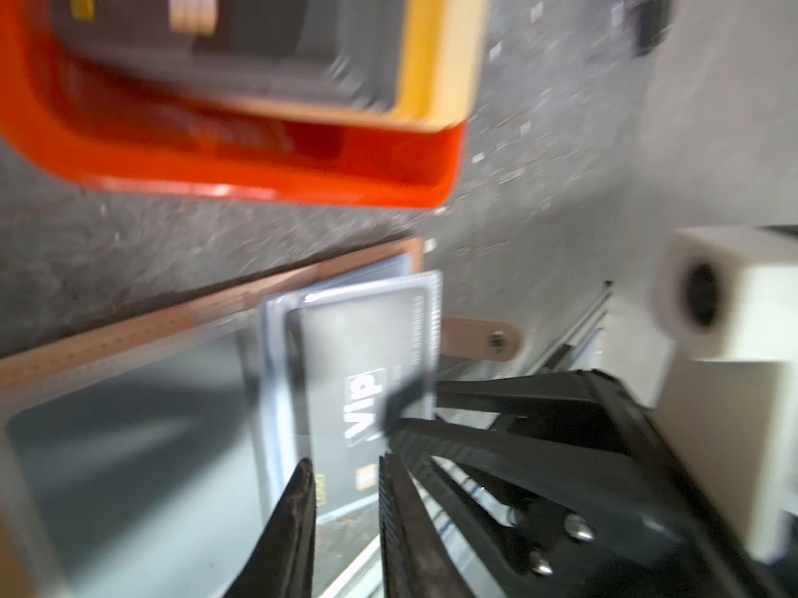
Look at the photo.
Question: How far must I push the gripper forward so the fingertips line up with the VIP card @ <358, 368>? (in cm)
Answer: 3.9

Question: Which side of the fingers is the VIP card @ <358, 368> on, and how far over? (in cm) Count left as positive.
Answer: -0.5

Question: wrist camera vertical offset from the gripper's centerline to the VIP card @ <358, 368>
(in cm) Positive means down.
Answer: -0.6

